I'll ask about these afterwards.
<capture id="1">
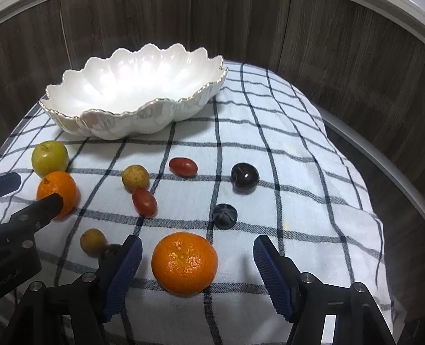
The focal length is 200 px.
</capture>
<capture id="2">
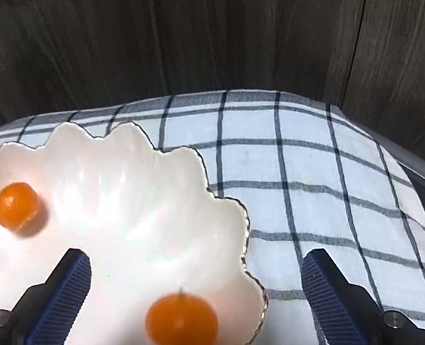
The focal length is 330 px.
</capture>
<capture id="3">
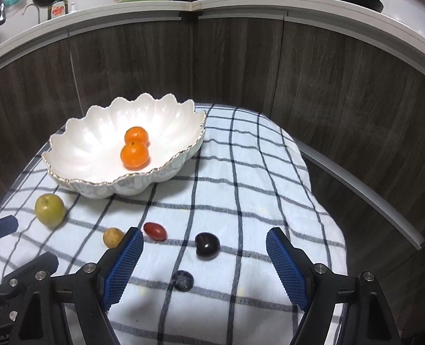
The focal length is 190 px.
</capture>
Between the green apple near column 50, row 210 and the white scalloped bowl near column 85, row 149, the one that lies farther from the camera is the white scalloped bowl.
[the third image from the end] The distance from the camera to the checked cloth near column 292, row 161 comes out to 224 millimeters.
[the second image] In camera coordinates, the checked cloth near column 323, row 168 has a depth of 305 millimeters.
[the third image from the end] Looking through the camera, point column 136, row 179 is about 171 millimeters away.
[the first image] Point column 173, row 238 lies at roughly 120 millimeters from the camera.
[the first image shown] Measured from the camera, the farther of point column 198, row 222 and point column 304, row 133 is point column 304, row 133.
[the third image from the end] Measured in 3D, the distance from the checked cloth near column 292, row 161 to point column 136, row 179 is 172 millimeters.
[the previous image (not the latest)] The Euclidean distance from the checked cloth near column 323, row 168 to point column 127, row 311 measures 219 millimeters.
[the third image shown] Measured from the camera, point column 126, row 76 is 528 millimeters away.
